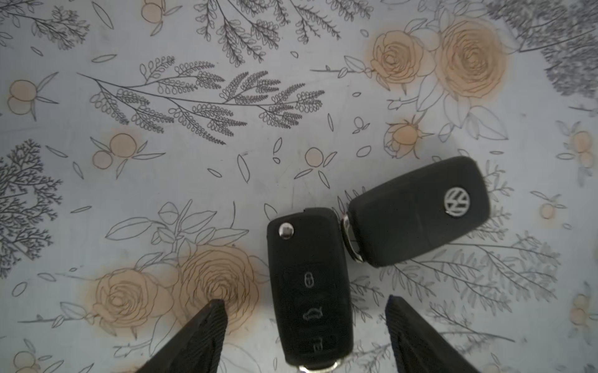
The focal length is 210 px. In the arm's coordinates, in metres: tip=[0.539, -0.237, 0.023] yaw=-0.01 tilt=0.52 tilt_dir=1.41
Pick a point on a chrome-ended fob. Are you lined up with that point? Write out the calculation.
Chrome-ended fob: at (306, 247)
Going straight down, the gripper lands at: (302, 306)
Gap right in the image ≈ 0.001 m
Gap up in the image ≈ 0.027 m
Image right, in the arm's axes = (cos(yaw), sin(yaw)) = (cos(-0.01), sin(-0.01)) = (1.000, -0.010)
Image up, in the arm's axes = (-sin(yaw), cos(yaw)) = (0.010, 1.000)
Move = gap right · image right + gap up · image up = 0.001 · (1.000, -0.010) + 0.027 · (0.010, 1.000) = (0.001, 0.027) m
Goal = tip + move = (0.539, -0.237) + (0.001, 0.027) = (0.540, -0.210) m
Distance to move = √(0.001² + 0.027²) = 0.027 m
Lined up (within 0.02 m)? 0.027 ≥ 0.02, so no
